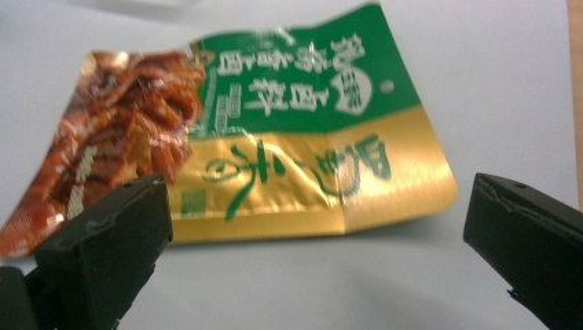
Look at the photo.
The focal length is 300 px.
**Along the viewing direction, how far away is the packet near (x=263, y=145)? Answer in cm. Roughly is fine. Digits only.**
17

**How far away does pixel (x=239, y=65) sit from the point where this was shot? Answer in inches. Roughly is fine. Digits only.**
8

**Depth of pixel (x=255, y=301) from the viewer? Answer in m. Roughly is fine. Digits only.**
0.14

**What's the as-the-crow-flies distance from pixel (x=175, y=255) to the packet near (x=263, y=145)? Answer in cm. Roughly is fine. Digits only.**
8

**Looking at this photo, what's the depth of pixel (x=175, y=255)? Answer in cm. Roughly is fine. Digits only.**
16

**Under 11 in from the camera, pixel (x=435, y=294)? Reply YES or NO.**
YES

